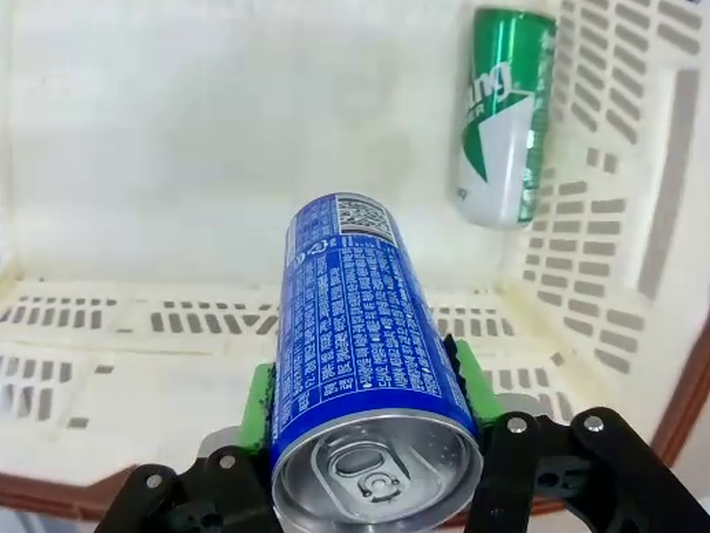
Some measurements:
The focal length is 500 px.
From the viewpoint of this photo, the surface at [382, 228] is 18.6 cm away.
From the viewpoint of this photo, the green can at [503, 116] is 26.9 cm away.
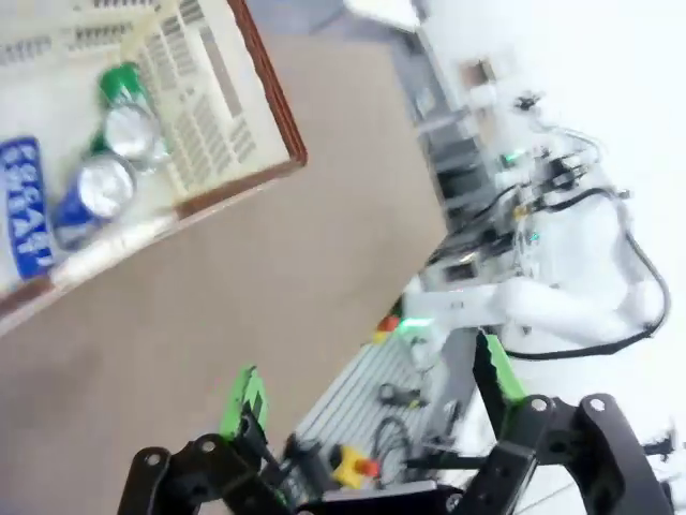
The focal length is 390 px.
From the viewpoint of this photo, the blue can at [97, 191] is 24.5 cm away.
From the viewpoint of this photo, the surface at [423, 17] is 359.5 cm away.
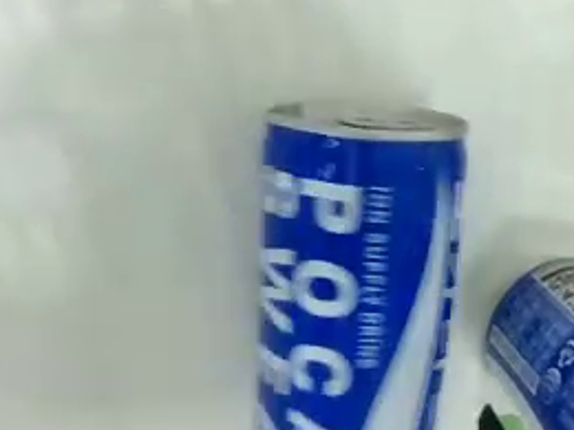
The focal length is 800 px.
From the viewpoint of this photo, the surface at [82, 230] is 22.8 cm away.
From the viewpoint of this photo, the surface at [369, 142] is 17.8 cm away.
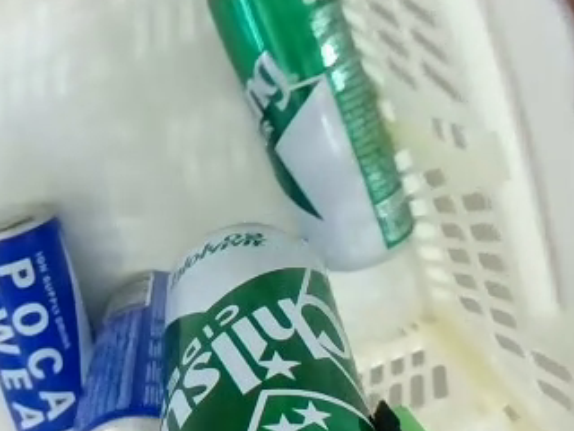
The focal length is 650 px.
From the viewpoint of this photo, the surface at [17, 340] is 25.7 cm away.
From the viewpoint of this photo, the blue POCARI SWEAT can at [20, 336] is 25.7 cm away.
